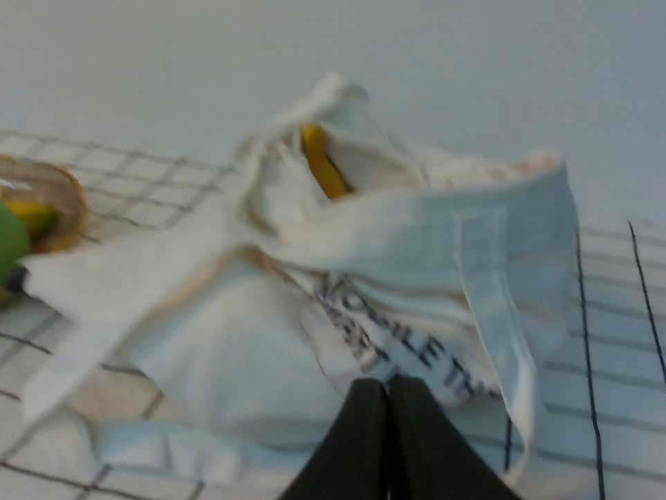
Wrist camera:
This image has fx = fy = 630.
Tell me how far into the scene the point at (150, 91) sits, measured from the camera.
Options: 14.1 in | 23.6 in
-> 23.6 in
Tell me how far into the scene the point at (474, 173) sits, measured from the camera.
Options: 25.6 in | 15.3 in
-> 15.3 in
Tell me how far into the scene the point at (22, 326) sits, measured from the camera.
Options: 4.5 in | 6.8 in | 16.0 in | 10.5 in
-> 16.0 in
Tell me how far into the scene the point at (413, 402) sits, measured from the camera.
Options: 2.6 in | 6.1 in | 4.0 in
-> 4.0 in
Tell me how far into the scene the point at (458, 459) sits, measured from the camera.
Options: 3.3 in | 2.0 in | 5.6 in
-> 3.3 in
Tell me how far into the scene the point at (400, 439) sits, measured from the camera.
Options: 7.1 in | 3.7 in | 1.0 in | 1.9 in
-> 3.7 in
